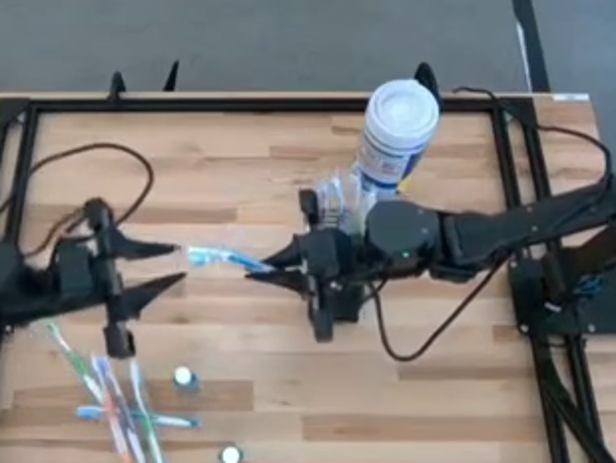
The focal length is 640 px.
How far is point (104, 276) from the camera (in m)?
0.722
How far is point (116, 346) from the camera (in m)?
0.675
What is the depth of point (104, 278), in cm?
72.1
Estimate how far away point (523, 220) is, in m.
0.708
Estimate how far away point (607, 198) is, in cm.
66.8
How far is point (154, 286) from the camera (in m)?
0.708
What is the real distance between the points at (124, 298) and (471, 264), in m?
0.395
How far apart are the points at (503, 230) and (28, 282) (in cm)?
52.4
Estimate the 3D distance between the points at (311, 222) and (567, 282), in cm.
38.4
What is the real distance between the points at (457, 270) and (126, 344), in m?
0.377
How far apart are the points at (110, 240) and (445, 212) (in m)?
0.394
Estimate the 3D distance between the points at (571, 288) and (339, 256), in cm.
39.4
